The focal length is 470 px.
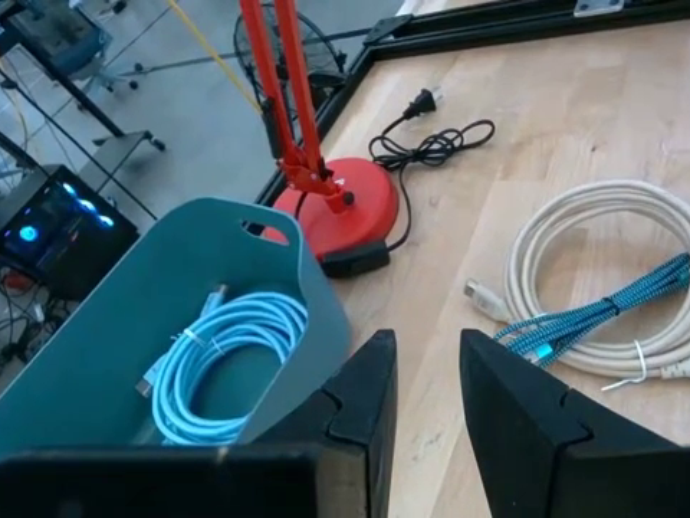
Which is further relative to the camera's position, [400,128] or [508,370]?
[400,128]

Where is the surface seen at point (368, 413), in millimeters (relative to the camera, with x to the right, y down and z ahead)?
(4, 22, 66)

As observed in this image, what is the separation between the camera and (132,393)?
0.438 meters

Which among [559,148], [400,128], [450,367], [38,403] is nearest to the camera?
[450,367]

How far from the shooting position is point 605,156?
396mm

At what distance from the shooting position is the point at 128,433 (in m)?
0.437

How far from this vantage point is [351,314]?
421mm

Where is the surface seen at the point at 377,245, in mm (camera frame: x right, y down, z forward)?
(30, -12, 420)

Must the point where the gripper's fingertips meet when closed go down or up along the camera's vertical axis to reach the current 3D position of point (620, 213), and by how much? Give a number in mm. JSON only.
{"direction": "up", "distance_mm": 57}

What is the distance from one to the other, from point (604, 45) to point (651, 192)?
0.262 m

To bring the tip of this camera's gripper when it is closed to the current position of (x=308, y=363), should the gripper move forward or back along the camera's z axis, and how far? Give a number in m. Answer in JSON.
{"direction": "forward", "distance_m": 0.236}

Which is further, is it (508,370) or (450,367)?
(450,367)

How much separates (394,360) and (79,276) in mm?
2672

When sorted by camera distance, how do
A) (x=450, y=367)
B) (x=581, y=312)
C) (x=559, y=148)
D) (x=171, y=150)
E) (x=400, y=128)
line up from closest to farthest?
1. (x=581, y=312)
2. (x=450, y=367)
3. (x=559, y=148)
4. (x=400, y=128)
5. (x=171, y=150)

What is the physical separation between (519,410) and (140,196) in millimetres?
3093

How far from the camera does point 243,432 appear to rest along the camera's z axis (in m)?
0.306

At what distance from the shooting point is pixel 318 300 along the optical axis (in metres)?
0.344

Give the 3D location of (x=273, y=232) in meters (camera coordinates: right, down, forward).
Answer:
(-0.066, -0.025, 0.447)

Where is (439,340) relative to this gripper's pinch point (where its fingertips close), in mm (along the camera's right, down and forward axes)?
(56, 44, 255)

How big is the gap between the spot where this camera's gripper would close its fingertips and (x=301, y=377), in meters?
0.245

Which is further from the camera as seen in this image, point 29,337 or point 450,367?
point 29,337

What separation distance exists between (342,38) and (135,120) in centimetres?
177.7

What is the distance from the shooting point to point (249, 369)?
43.1cm

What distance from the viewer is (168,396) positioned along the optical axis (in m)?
0.394

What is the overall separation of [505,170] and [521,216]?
0.211ft

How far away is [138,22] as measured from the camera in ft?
17.017

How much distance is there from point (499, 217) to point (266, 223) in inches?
7.99
